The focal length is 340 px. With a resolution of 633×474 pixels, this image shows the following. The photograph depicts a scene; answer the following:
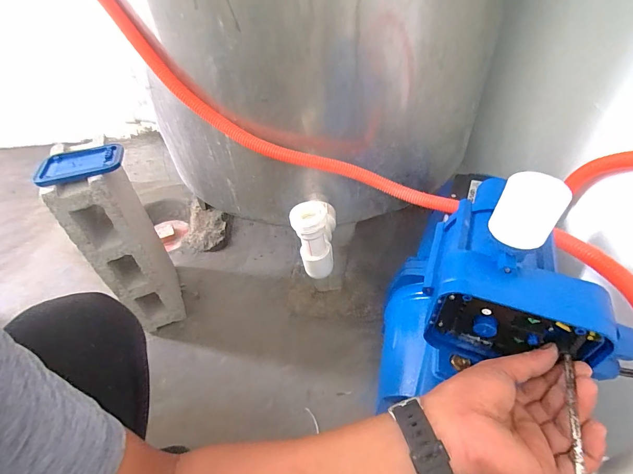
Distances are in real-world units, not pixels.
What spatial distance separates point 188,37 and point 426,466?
581mm

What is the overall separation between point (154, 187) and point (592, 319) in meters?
1.43

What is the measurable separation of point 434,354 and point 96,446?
342mm

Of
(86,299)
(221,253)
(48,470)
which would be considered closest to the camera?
(48,470)

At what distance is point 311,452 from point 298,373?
0.46 m

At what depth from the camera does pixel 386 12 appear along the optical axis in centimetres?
40.9

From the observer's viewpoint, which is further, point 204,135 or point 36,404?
point 204,135

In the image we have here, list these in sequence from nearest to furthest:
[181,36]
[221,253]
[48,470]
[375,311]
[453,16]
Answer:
[48,470] → [453,16] → [181,36] → [375,311] → [221,253]

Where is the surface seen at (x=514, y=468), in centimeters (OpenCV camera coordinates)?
(13.6, 15.9, 23.2)

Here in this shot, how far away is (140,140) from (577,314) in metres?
1.91

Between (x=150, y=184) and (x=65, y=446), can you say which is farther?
(x=150, y=184)

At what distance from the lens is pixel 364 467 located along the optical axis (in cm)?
25.4

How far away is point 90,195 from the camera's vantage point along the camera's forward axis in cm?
56.3

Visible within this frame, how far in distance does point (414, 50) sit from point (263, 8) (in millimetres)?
212

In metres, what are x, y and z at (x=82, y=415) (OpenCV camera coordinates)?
(-0.177, 0.135, 0.256)

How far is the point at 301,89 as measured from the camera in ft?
1.59

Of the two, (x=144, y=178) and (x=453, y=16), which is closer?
(x=453, y=16)

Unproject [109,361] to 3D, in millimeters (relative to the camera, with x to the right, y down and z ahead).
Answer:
(-233, 140, 380)

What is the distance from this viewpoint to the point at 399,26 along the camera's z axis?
0.43 m

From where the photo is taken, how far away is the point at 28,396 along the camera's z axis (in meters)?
0.23

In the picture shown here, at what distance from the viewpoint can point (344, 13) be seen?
1.291 feet

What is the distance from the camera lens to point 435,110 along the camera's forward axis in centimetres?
55.8

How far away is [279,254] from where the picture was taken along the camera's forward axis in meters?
0.97
